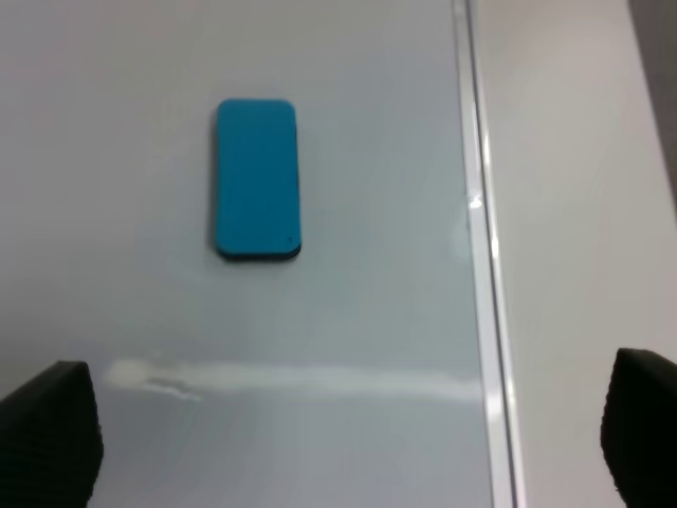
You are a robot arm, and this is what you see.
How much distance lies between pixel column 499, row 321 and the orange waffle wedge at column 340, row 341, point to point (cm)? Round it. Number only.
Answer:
no orange waffle wedge in view
Point to an eraser, then give the depth in cm.
Answer:
column 256, row 178, 40 cm
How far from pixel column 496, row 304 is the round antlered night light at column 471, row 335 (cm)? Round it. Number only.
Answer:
no round antlered night light in this image
Kindly provide the distance between pixel column 80, row 82 and pixel column 302, row 149. In cm, please. Round it. Number only.
Answer:
16
How far from the camera would you say pixel column 115, row 151 is (cm)? Round it. Number only.
Answer:
43
